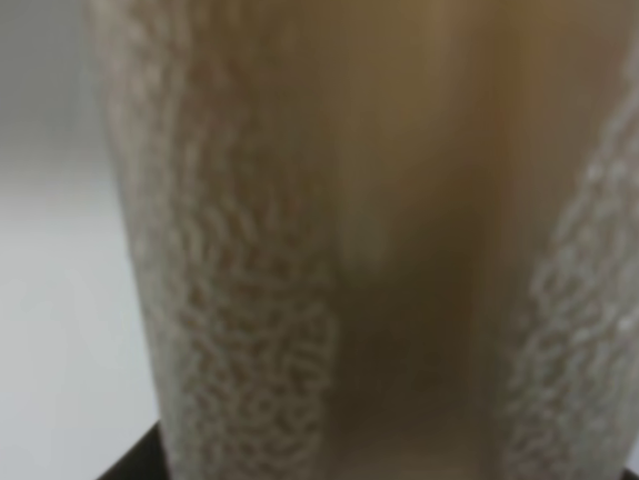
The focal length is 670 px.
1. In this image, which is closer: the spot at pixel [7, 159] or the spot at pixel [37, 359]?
spot at pixel [7, 159]
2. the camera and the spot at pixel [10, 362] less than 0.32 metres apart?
Yes
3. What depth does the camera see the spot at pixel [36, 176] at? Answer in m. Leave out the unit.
0.152
